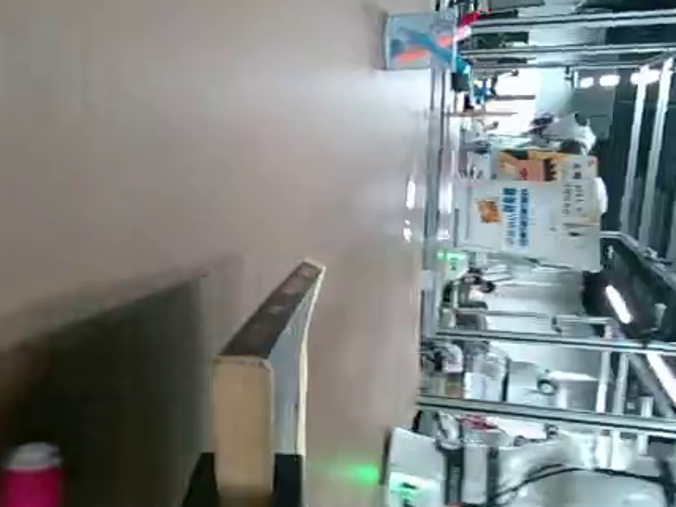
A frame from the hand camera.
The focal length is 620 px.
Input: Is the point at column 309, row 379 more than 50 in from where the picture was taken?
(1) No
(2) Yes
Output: (1) No
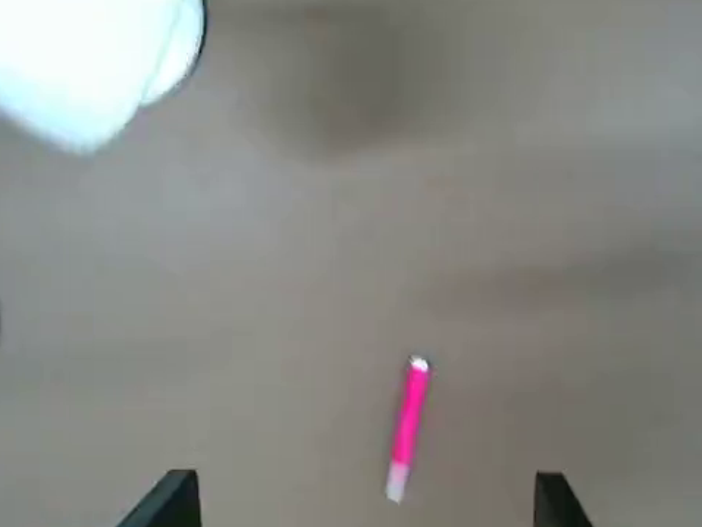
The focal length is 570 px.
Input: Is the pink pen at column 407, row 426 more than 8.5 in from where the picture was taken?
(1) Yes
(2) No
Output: (1) Yes
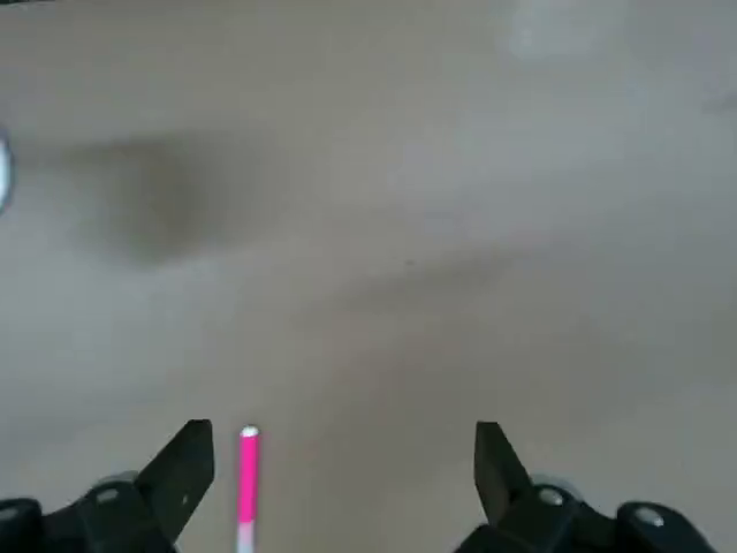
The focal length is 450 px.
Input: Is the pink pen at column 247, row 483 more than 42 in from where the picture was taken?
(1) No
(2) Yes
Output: (1) No
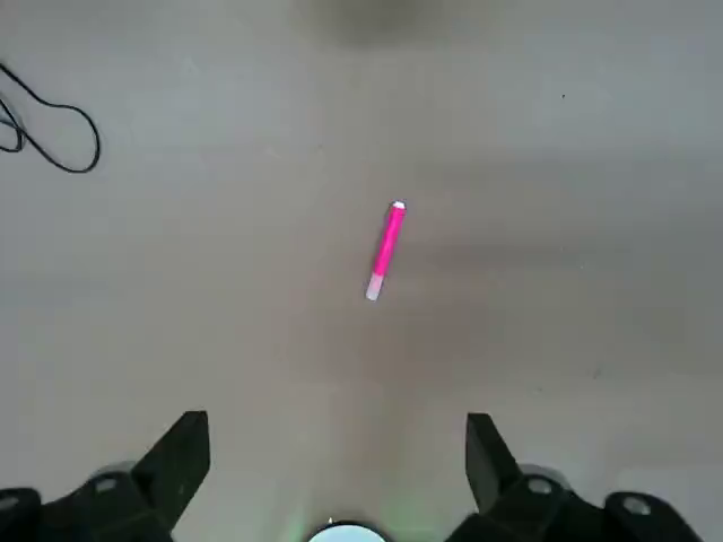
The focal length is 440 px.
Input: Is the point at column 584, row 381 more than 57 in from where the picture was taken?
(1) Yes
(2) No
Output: (2) No
